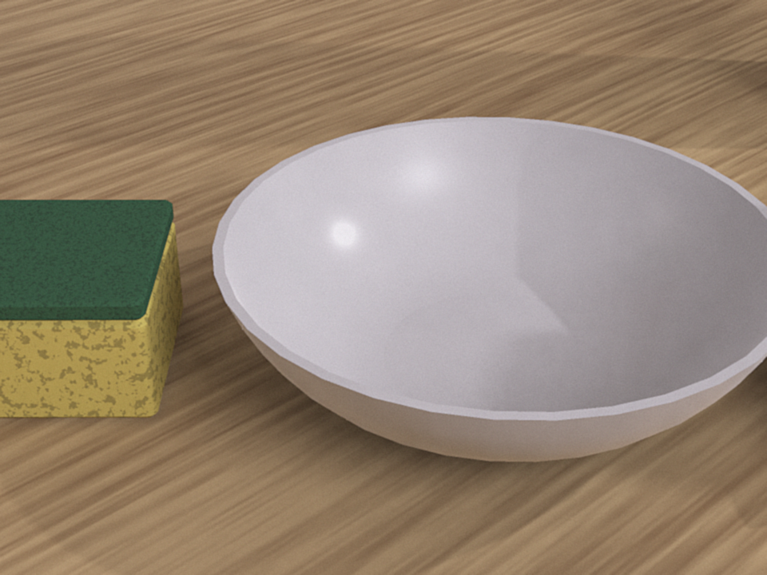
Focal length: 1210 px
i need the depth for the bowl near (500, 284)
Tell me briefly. Roughly 39.0 cm from the viewpoint.
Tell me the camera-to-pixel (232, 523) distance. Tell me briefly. Estimated at 30.4 cm.
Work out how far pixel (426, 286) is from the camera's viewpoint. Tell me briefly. The depth is 38.9 cm.
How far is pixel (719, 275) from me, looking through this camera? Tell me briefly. The depth is 35.6 cm.
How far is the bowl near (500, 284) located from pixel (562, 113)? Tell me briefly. Roughly 14.7 cm.
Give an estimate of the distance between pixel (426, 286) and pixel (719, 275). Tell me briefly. That's roughly 9.1 cm.
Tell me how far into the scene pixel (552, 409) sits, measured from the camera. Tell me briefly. Somewhere near 33.6 cm.
